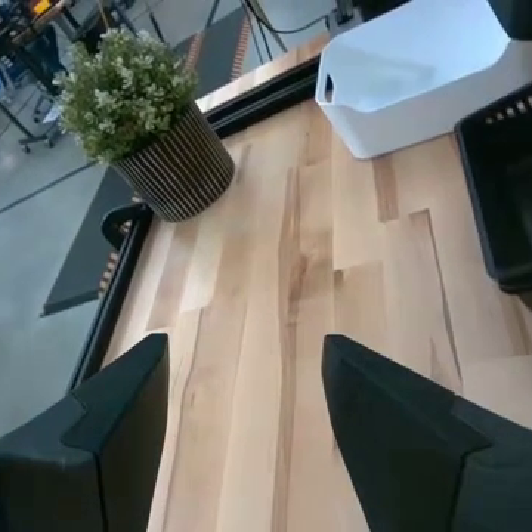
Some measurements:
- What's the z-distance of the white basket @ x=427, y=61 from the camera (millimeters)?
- Approx. 532mm
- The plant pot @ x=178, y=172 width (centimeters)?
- Approx. 12.5cm
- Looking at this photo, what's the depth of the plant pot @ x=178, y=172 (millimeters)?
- Approx. 596mm
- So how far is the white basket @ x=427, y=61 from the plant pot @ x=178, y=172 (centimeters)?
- Approx. 31.1cm
